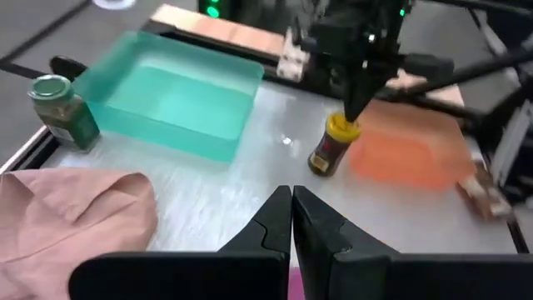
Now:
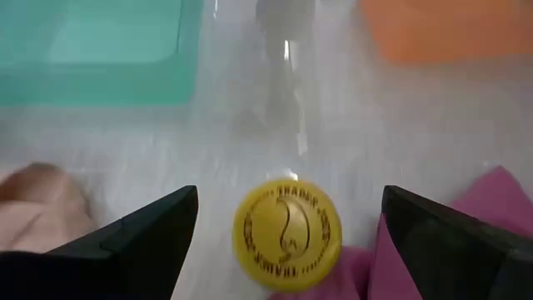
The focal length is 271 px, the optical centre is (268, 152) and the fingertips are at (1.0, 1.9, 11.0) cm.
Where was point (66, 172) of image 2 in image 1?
[150, 183]
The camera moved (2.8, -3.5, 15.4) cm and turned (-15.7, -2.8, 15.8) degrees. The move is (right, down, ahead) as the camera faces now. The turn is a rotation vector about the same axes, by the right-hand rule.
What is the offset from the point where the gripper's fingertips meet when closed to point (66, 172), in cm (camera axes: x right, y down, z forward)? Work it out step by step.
In image 1: (150, 183)
Lens distortion: small
With the camera's turn undone = (150, 183) rotated by (15.7, 2.8, -15.8) degrees = (169, 138)
Disparity in x = 169 - 66 = 103 px
Pixels from centre = 169 - 268 = -99 px
Depth = (focal length * move right - pixels from centre * move ahead) / disparity = (271 * 2.8 - (-99) * 15.4) / 103 = (758.8 - (-1524.6)) / 103 = 2283.4 / 103 = 22.2 cm
Right of the camera ~ -16.8 cm
Down from the camera ~ 1.7 cm
Offset = (right, down, depth) - fingertips = (-16.8, 1.7, 22.2) - (1.0, 1.9, 11.0) = (-17.8, -0.2, 11.2) cm
Between the fingers? no
